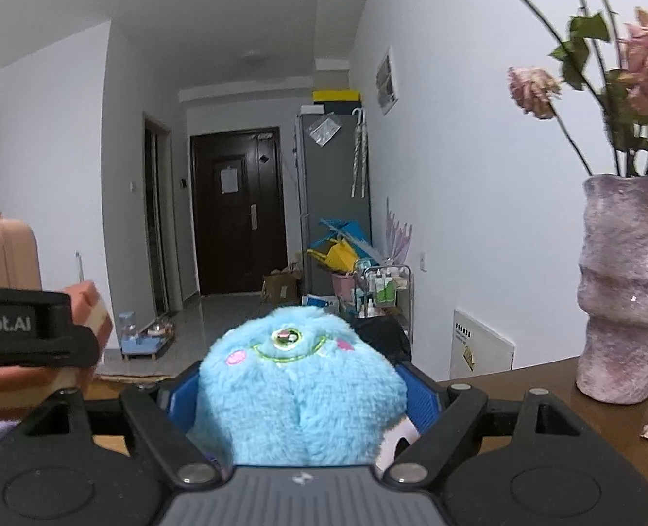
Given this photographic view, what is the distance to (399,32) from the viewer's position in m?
1.628

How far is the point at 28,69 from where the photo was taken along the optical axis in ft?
6.566

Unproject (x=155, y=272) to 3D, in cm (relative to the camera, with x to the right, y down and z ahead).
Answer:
(-170.9, 8.3, 339.7)

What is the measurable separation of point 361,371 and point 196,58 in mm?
4075

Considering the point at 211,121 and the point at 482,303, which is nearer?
the point at 482,303

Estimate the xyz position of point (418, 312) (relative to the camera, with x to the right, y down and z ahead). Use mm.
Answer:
(483, 248, 1784)

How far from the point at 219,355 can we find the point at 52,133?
3073mm

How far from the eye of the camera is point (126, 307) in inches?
102.24

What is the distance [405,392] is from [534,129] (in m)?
0.872

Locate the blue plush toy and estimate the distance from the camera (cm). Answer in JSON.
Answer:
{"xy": [300, 383], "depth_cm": 11.7}

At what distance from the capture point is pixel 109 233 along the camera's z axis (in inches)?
93.87

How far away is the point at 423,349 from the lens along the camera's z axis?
5.513ft

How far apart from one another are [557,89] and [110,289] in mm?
2782

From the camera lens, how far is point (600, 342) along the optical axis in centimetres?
30.5

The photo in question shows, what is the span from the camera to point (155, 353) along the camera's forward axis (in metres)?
2.534

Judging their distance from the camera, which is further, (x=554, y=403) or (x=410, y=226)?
(x=410, y=226)

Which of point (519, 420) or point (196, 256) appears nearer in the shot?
point (519, 420)

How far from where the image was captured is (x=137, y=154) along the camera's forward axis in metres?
2.886
